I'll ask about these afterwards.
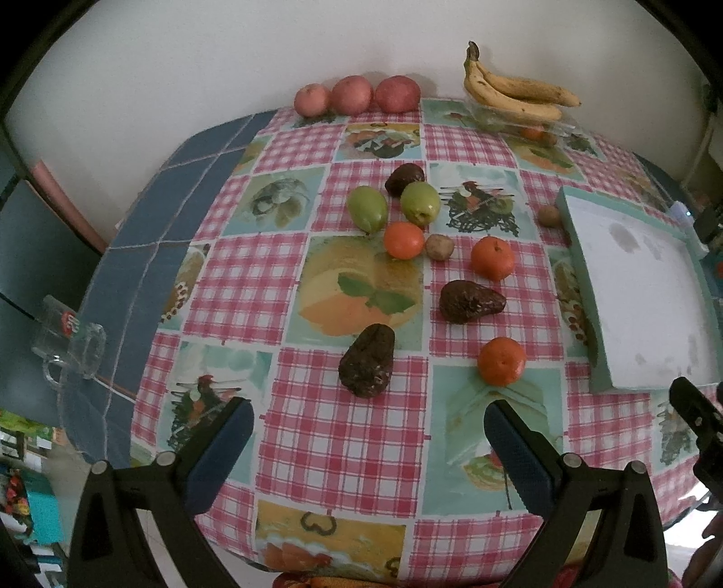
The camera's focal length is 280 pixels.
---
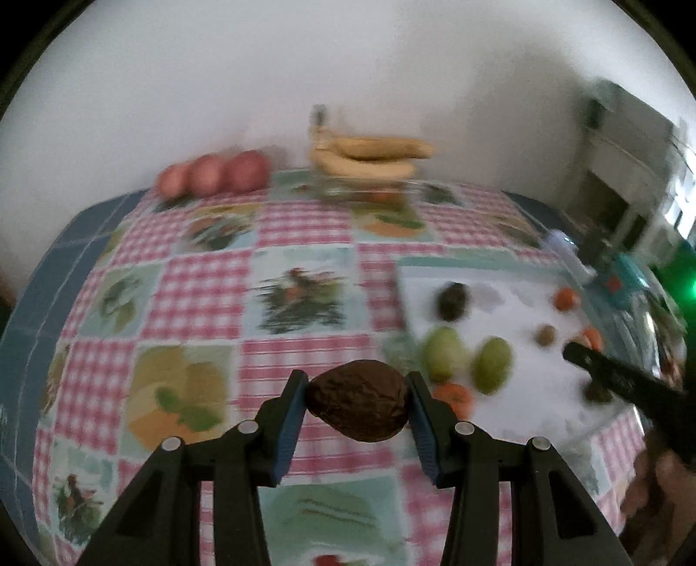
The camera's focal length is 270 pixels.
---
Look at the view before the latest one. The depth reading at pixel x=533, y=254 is 24.2 cm.
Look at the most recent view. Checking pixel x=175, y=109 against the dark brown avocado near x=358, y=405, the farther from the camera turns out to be pixel x=175, y=109.
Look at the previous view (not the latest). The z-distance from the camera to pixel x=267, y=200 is 31.7 cm.
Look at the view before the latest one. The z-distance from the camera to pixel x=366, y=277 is 25.1 cm.
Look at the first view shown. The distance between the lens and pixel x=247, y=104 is 45.2 cm.
